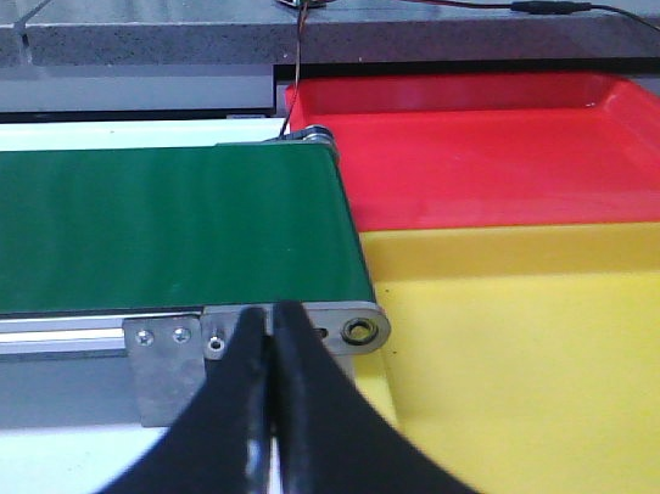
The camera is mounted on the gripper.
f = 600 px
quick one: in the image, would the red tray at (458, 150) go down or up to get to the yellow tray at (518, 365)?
down
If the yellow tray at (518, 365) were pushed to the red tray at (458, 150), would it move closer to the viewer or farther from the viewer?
farther
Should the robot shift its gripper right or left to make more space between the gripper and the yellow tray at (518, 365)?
left
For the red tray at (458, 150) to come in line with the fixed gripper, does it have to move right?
no
